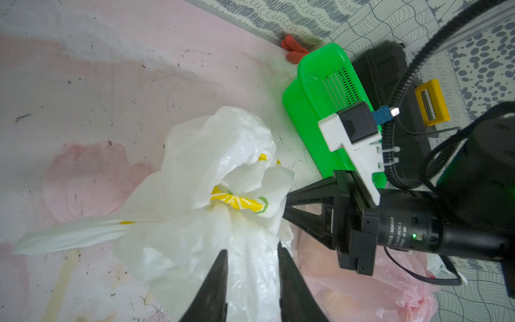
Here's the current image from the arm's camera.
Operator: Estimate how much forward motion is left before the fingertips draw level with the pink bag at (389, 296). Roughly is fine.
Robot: Around 9 centimetres to go.
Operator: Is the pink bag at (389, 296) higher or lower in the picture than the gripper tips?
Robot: The pink bag at (389, 296) is lower in the picture.
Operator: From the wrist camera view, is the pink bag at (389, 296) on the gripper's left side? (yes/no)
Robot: no
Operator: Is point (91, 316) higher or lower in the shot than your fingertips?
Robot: In the shot, point (91, 316) appears lower than the fingertips.
